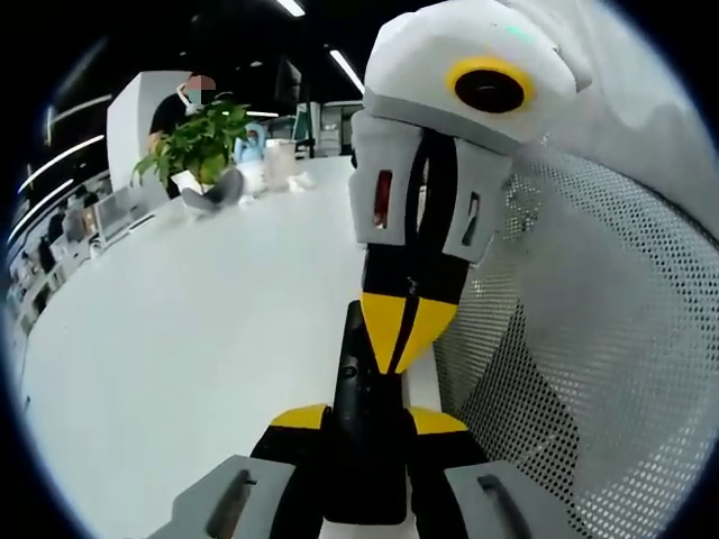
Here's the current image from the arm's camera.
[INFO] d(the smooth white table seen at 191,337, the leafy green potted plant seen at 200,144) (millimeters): 523
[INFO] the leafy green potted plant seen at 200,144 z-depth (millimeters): 380
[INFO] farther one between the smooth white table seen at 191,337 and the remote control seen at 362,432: smooth white table
